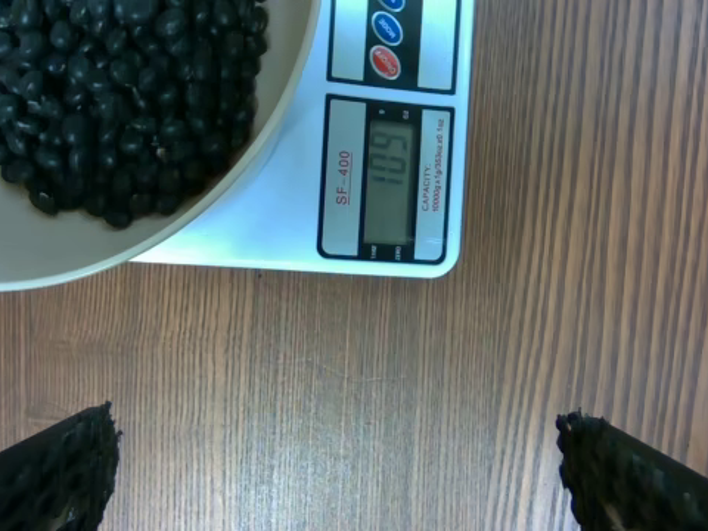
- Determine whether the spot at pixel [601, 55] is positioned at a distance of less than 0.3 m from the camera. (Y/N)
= Y
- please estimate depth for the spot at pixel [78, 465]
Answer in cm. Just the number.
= 8.3
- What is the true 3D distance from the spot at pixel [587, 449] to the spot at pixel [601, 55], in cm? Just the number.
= 19.9
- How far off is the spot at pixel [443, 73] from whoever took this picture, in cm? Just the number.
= 20.4
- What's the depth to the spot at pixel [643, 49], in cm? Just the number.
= 22.2
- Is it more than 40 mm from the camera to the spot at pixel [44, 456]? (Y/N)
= Y
